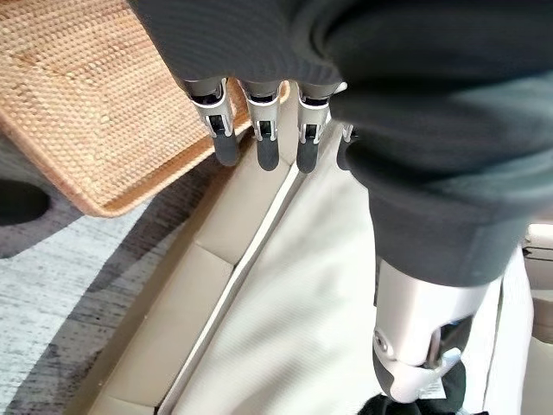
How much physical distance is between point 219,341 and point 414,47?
40.3cm

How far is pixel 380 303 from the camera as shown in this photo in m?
0.080

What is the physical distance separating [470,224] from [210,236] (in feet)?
1.327

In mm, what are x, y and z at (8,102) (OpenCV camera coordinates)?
(-339, -147, 325)

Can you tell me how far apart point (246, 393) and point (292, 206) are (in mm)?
280

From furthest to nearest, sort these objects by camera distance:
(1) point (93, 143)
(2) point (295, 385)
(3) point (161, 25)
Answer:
(1) point (93, 143), (2) point (295, 385), (3) point (161, 25)

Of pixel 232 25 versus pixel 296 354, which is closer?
pixel 232 25

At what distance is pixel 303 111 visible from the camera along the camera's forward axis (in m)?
0.146

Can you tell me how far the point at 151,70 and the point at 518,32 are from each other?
1.717 ft

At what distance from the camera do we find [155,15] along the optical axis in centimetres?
6.5

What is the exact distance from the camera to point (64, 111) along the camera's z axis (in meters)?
0.367

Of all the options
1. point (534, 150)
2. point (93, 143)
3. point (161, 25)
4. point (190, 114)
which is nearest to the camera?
point (534, 150)

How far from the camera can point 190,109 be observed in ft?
1.532

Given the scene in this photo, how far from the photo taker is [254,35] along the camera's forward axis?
6.2 centimetres

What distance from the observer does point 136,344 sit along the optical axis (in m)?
0.366

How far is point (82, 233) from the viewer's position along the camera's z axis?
49.0cm

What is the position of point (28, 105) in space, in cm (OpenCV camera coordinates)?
(-32.8, -14.9, 34.0)

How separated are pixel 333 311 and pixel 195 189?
417 millimetres

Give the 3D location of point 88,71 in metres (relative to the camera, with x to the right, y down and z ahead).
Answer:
(-0.282, -0.217, 0.386)

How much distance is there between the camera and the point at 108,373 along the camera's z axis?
354 millimetres

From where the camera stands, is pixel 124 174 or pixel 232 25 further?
pixel 124 174

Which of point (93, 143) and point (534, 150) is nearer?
point (534, 150)

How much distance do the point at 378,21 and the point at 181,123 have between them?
47.6 centimetres
